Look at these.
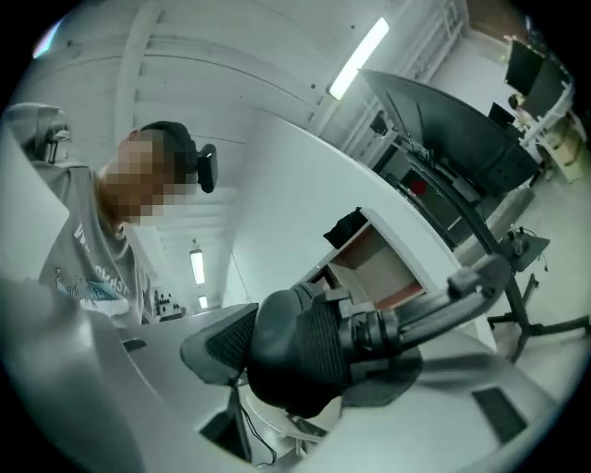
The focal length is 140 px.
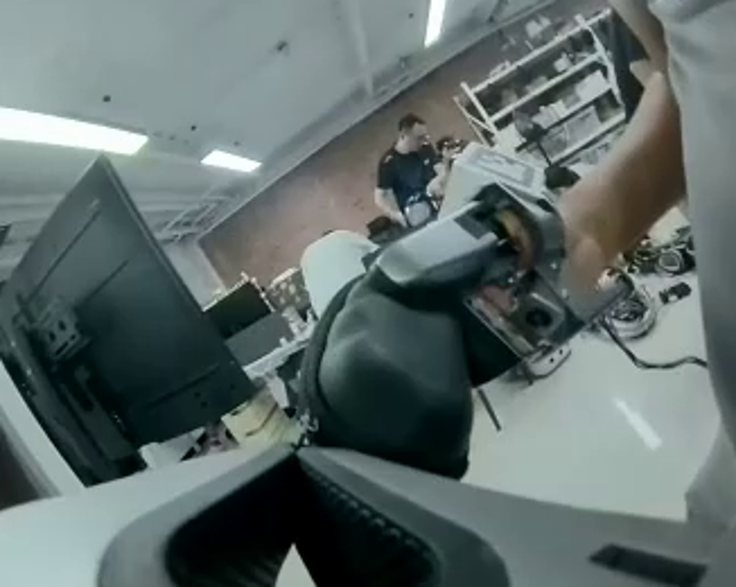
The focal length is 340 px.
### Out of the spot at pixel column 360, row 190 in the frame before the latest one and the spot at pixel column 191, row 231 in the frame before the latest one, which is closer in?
The spot at pixel column 360, row 190 in the frame before the latest one.

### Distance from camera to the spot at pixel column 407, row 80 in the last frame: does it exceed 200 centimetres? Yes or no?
Yes.

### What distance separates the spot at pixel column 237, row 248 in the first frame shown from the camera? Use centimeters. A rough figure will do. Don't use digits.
One hundred ninety-one centimetres.

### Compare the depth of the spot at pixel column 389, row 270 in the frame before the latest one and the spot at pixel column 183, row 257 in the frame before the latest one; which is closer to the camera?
The spot at pixel column 389, row 270 in the frame before the latest one.

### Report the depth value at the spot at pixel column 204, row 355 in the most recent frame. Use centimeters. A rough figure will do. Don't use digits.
Seventy-three centimetres.

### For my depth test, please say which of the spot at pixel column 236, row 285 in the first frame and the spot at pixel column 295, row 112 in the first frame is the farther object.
The spot at pixel column 236, row 285 in the first frame.

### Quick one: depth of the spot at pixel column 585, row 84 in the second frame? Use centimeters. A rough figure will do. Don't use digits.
Three hundred eighty-five centimetres.

